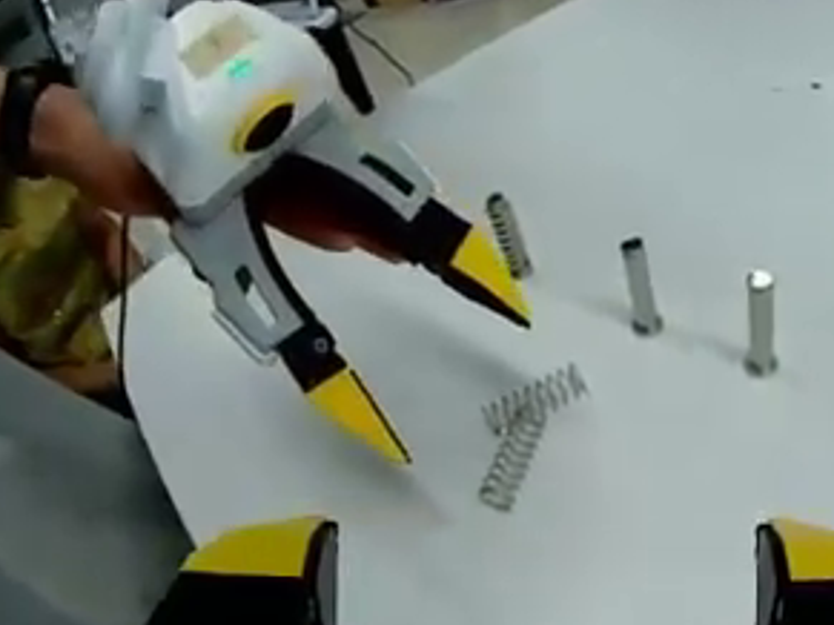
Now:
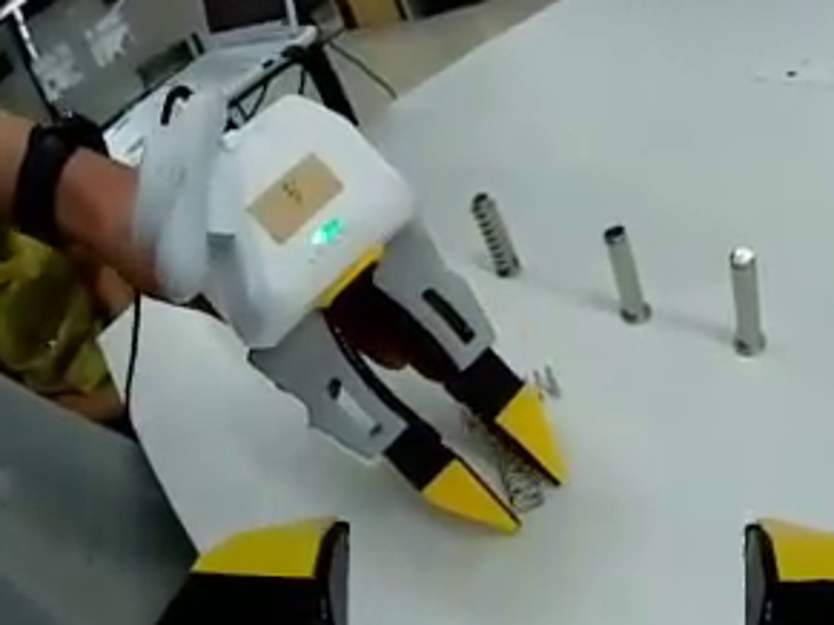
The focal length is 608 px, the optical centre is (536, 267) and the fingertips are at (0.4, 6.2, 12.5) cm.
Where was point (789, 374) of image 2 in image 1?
[798, 393]
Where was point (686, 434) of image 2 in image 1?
[692, 451]
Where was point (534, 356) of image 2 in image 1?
[544, 359]
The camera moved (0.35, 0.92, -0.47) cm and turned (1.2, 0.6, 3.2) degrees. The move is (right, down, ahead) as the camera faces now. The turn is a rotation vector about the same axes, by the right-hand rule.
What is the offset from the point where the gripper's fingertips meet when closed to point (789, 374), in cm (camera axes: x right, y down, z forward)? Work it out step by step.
Same point in image 1: (798, 393)
Lens distortion: too large to triangulate
Depth by eye ≈ 27.2 cm
Right of the camera ≈ 12.2 cm
Down from the camera ≈ 5.1 cm
From the fingertips = (right, down, depth) − fingertips = (12.2, 5.1, 27.2) − (0.4, 6.2, 12.5) = (11.8, -1.1, 14.7) cm
Between the fingers? no
